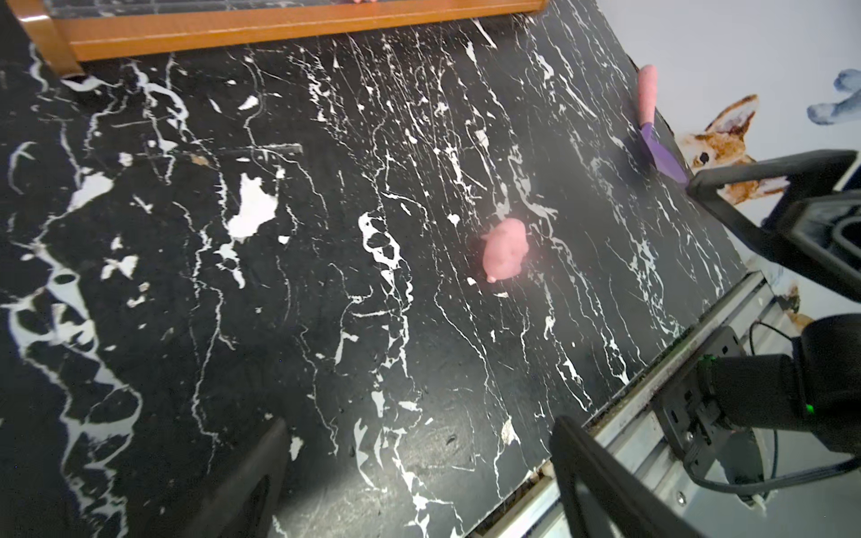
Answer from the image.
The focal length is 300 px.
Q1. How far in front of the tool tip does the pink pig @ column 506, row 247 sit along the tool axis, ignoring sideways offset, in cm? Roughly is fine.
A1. Roughly 15 centimetres.

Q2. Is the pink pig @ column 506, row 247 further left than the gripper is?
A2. no

